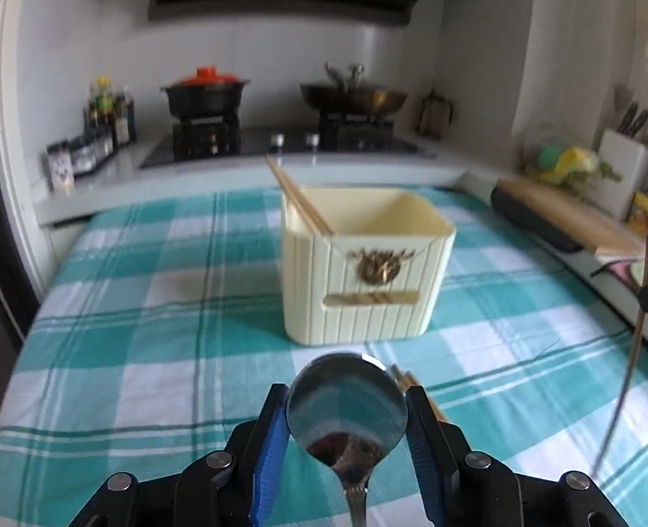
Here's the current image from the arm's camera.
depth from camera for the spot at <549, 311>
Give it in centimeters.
42 cm.
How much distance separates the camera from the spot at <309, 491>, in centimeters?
21 cm.
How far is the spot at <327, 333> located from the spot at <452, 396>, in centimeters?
14 cm.
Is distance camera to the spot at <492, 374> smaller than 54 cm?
Yes.
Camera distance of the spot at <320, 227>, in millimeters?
364 mm.
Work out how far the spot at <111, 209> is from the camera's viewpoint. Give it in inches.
24 in.
